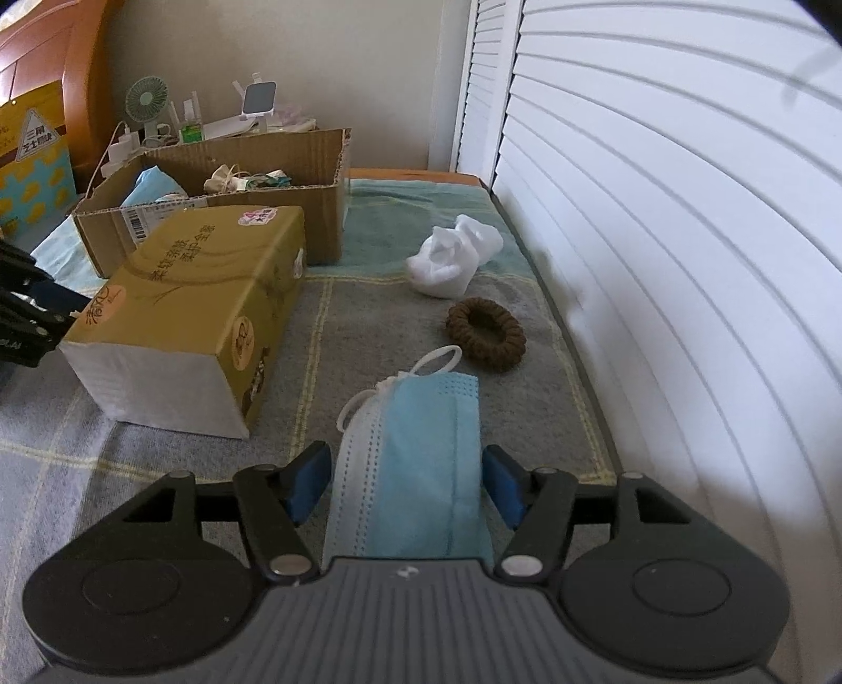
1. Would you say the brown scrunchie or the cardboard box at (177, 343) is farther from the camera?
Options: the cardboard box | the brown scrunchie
the brown scrunchie
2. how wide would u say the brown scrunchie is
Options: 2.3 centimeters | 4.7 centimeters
4.7 centimeters
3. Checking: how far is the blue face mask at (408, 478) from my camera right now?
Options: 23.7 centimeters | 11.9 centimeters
11.9 centimeters
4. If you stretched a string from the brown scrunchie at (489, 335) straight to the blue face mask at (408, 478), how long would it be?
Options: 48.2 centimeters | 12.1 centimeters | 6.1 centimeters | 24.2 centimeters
12.1 centimeters
